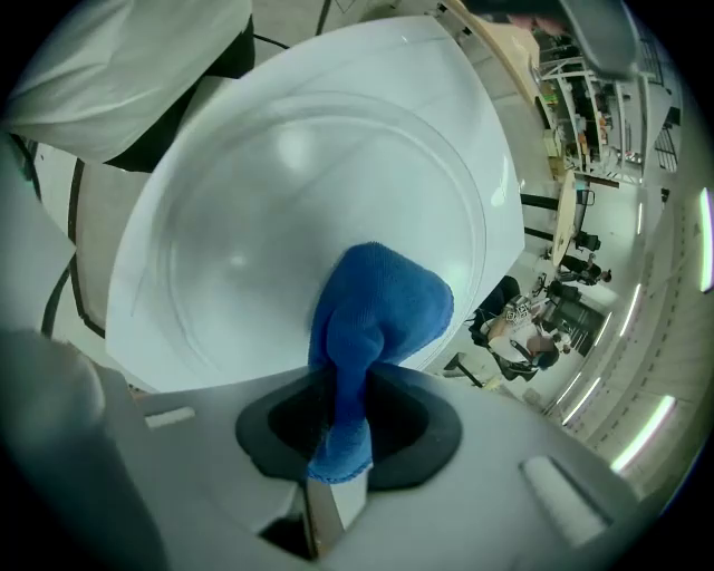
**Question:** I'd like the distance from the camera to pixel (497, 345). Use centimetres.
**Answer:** 118.5 cm

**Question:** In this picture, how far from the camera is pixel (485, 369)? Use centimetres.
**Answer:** 336.9 cm

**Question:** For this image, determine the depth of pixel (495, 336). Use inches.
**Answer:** 47.2 in

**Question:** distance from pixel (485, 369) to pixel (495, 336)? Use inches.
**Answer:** 138.9 in

